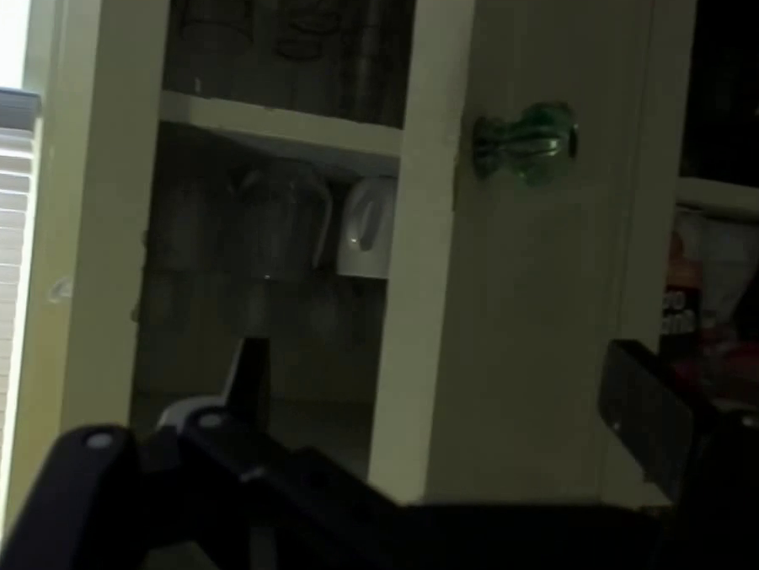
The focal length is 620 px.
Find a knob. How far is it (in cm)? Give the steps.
Location: (526, 146)
Edges: (473, 144), (577, 144)
Size in the image = 577 - 473 = 104 px
True size ~ 3.3 cm
Distance from the camera = focal length * true size / size in the image = 620 * 3.3 / 104 = 19.7 cm
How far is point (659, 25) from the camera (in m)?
0.528
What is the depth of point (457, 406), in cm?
22.4
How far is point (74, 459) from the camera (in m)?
0.102
